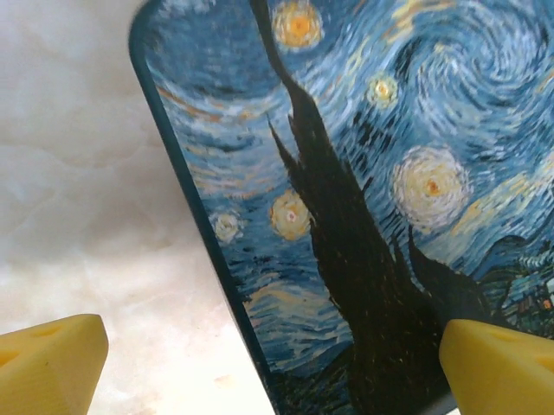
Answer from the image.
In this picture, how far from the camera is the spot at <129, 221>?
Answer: 146 millimeters or so.
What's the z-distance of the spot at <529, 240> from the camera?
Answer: Maybe 98 millimeters.
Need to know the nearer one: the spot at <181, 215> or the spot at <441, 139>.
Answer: The spot at <441, 139>.
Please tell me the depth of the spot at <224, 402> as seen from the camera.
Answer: Roughly 155 millimeters from the viewpoint.
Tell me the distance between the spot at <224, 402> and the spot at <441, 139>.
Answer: Approximately 142 millimeters.
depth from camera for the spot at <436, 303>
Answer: 94 millimeters, roughly.
